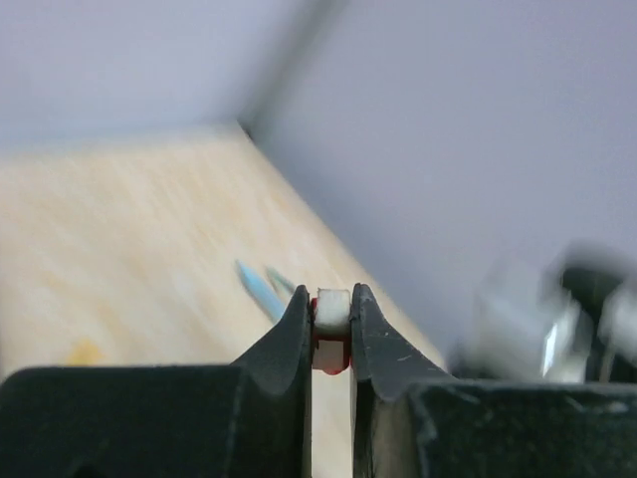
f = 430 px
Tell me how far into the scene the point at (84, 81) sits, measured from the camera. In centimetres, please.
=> around 51.6 centimetres
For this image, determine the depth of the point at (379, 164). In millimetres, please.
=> around 712 millimetres
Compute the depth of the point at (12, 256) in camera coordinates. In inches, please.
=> around 16.2 inches
